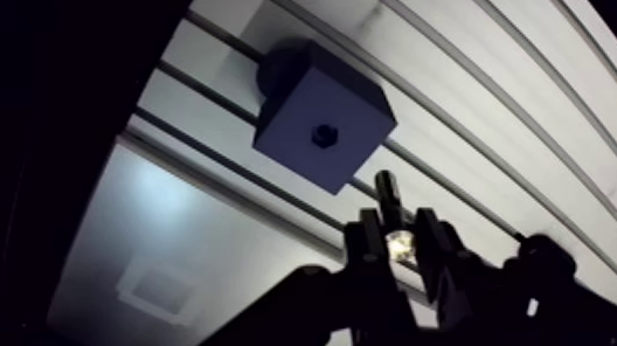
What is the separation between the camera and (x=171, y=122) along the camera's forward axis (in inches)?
15.19

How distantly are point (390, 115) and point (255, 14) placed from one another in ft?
0.44

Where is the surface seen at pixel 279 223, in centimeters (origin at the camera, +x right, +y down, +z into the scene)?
(-2.8, 5.0, 43.9)

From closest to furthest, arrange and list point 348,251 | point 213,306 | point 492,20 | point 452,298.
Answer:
point 452,298 → point 348,251 → point 492,20 → point 213,306

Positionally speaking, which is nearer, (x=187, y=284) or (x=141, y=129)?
(x=141, y=129)

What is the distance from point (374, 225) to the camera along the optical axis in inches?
6.27

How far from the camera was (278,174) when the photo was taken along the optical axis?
16.37 inches

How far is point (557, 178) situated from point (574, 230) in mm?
98

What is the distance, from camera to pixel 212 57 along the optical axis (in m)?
0.36

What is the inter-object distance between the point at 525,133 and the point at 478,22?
12.2 cm

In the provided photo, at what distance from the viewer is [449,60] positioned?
1.171 feet

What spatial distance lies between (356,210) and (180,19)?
243mm

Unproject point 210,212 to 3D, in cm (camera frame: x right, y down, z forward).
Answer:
(-9.3, 3.7, 42.2)

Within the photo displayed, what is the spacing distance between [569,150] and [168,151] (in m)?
0.40

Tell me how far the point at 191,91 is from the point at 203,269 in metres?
0.20

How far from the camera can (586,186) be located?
42.9 centimetres

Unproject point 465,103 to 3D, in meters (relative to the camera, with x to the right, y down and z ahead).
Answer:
(0.139, -0.062, 0.378)

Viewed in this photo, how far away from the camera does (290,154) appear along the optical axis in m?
0.32

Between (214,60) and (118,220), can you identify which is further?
(118,220)

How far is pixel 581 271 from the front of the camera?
49.6cm

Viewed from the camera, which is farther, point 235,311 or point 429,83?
point 235,311

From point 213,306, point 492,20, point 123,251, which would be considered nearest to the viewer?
point 492,20

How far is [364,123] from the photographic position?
310 millimetres
